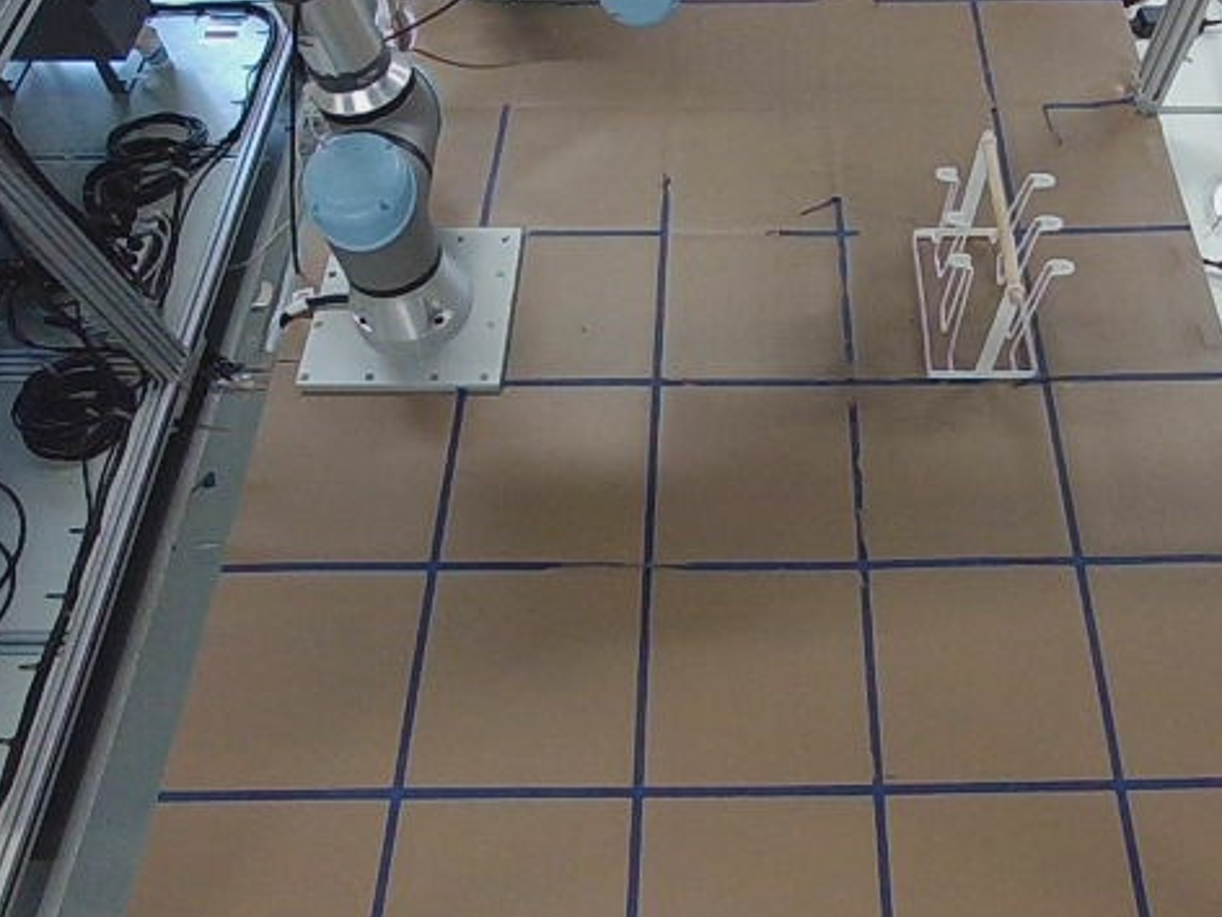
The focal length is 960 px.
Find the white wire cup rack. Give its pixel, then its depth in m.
(977, 291), 1.247 m
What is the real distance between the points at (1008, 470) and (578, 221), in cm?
66.0
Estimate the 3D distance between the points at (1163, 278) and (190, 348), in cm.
188.8
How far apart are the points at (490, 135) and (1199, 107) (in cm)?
110.0
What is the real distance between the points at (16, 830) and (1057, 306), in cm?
181.5
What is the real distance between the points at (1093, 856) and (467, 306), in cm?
93.0
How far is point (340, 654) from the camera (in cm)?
101.6
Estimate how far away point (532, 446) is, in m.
1.143
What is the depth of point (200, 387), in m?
2.047
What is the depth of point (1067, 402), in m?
1.159
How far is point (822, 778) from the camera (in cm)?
95.1
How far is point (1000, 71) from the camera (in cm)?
145.1
